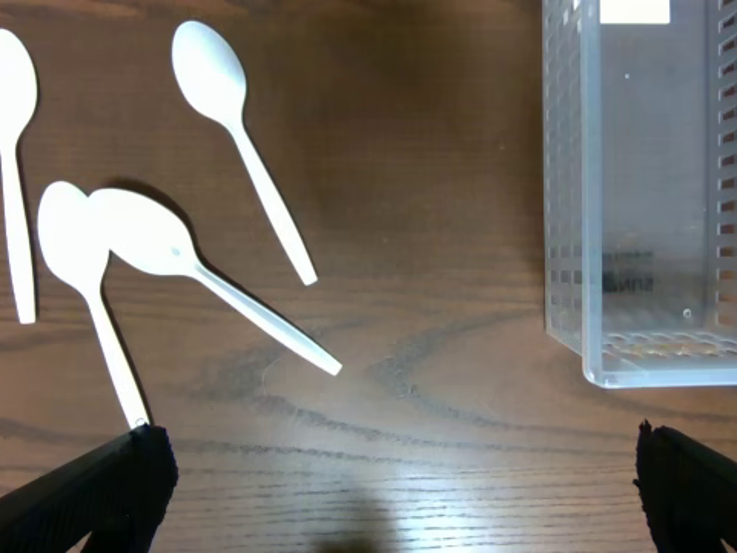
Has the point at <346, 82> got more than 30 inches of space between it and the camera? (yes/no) No
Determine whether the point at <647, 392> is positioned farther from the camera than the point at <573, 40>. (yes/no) Yes
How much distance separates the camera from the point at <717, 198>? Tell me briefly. The z-distance from the camera to the point at <717, 198> is 11.3 inches.
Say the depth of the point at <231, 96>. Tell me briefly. Measured from the camera, the point at <231, 96> is 11.6 inches away.
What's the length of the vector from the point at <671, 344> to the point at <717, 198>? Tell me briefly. Measured in 3D, the distance from the point at <671, 344> to the point at <717, 198> is 3.9 inches.
